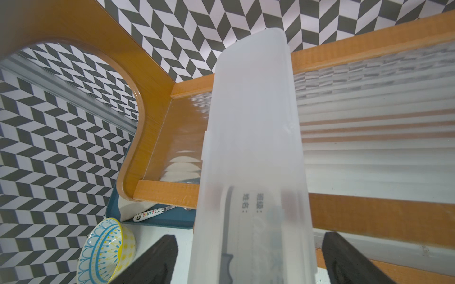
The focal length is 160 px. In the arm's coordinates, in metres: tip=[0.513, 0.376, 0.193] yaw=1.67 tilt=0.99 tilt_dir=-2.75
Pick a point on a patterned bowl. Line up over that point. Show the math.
Patterned bowl: pixel (106, 250)
Going straight down, the gripper lands at: (249, 237)
Offset right in the image ≈ -0.384 m
Offset up in the image ≈ -0.036 m
Image right, in the arm's axes = (cos(yaw), sin(yaw)) = (cos(1.67), sin(1.67)) = (-0.099, 0.995)
Image up, in the arm's axes = (-sin(yaw), cos(yaw)) = (-0.995, -0.099)
Move = offset right * image right + offset up * image up = -0.384 * (-0.099, 0.995) + (-0.036) * (-0.995, -0.099) = (0.074, -0.379) m
Goal = tip + move = (0.513, 0.376) + (0.074, -0.379) = (0.587, -0.003) m
Length of the move = sqrt(0.074^2 + (-0.379)^2) = 0.386 m
Lined up before moving (within 0.02 m)? 0.386 >= 0.02, so no
